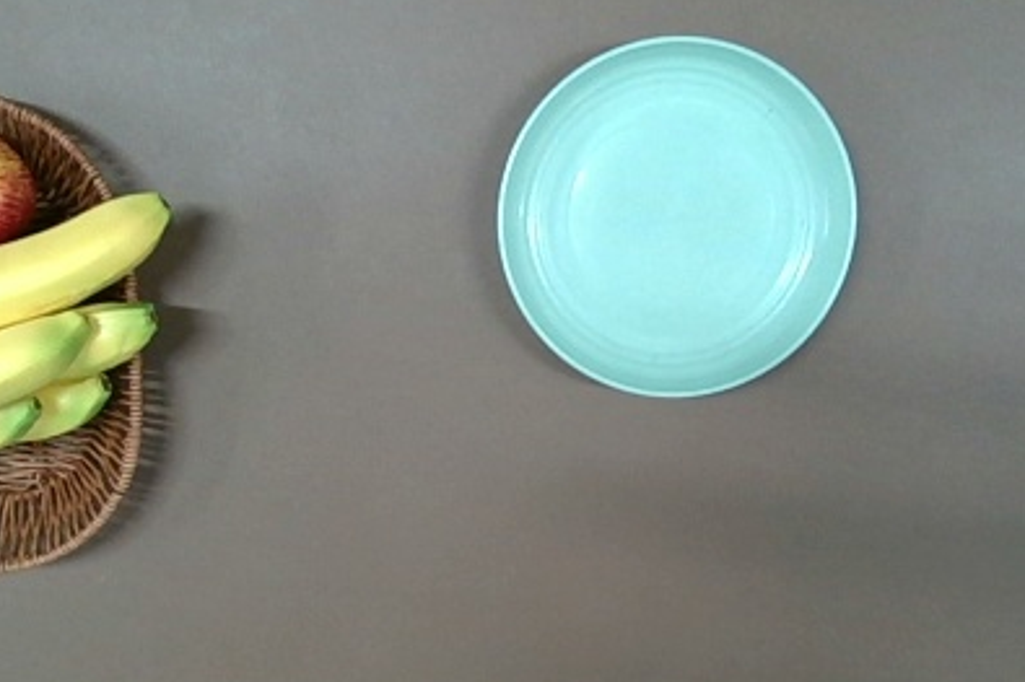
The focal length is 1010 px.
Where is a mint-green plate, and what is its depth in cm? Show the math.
Pixel: (681, 190)
Edge pixels: (677, 37), (677, 395)
Apparent size = 395 - 37 = 358 px
Actual size ≈ 19.8 cm
Distance from the camera = focal length · actual size / apparent size = 1010 · 19.8 / 358 = 55.9 cm
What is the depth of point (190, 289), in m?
0.59
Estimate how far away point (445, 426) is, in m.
0.61
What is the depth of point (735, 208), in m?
0.58
